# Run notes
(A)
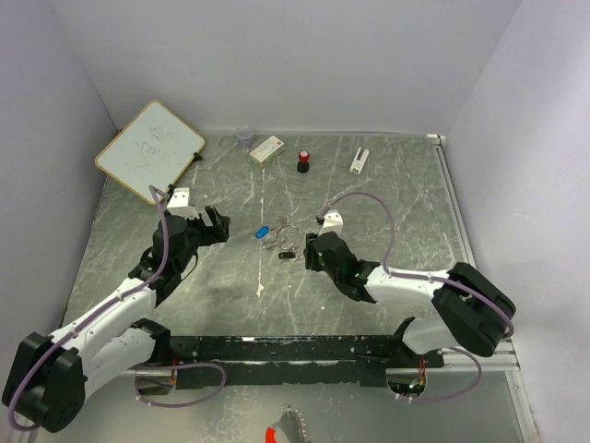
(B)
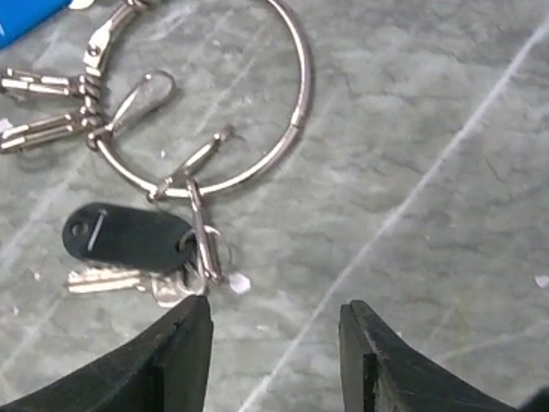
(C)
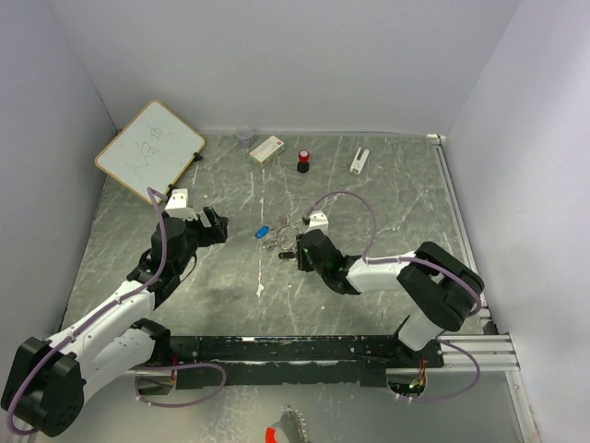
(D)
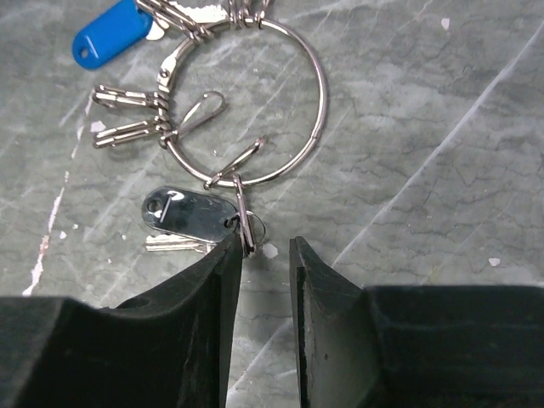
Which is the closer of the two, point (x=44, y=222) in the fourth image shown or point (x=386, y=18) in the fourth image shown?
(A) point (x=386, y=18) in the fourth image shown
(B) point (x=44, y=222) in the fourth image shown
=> A
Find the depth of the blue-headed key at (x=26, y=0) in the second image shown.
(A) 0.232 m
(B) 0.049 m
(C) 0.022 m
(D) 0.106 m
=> A
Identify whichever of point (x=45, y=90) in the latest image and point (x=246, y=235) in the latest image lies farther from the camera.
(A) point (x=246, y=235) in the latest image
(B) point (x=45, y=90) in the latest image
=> B
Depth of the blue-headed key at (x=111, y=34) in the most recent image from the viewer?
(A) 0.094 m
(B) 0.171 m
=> B
